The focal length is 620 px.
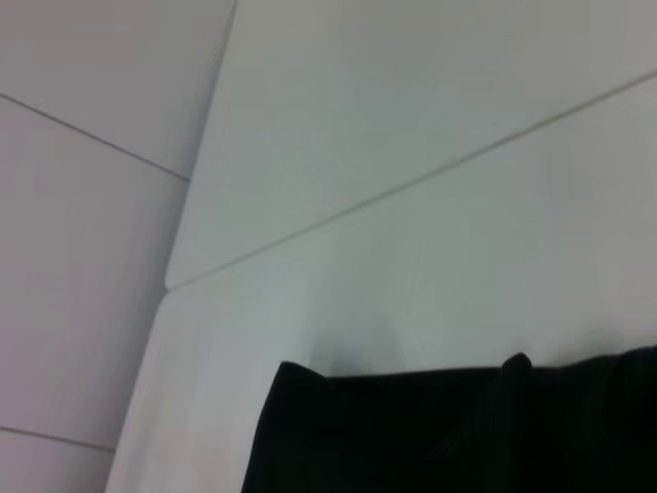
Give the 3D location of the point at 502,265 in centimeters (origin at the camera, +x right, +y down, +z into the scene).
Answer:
(10.0, 1.0, 37.1)

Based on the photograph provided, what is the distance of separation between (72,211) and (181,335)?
0.825 ft

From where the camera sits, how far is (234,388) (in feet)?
1.918

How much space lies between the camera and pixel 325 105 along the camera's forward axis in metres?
0.647

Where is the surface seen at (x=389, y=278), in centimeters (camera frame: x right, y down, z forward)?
(4.0, 2.2, 45.4)

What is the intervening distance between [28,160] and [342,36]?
0.445 metres

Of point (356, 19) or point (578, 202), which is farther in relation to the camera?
point (356, 19)

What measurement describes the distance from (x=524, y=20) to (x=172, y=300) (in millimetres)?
544

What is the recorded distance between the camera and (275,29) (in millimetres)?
860

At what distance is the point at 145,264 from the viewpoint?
35.02 inches

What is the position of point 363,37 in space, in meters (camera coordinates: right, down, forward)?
(0.030, -0.214, 0.633)

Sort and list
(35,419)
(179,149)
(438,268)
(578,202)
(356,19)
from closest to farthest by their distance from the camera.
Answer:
(578,202) → (438,268) → (356,19) → (35,419) → (179,149)

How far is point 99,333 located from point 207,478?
353 mm

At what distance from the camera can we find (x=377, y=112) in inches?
21.86

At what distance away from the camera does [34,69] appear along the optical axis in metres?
0.838

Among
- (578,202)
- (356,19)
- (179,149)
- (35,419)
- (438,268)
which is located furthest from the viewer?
(179,149)

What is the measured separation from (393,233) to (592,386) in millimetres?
224

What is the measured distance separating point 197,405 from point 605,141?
0.461 m

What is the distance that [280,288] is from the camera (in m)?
0.581

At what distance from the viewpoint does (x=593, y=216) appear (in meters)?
0.333

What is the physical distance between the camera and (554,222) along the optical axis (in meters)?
0.352

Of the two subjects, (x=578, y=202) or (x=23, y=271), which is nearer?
(x=578, y=202)

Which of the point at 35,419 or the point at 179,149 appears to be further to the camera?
the point at 179,149
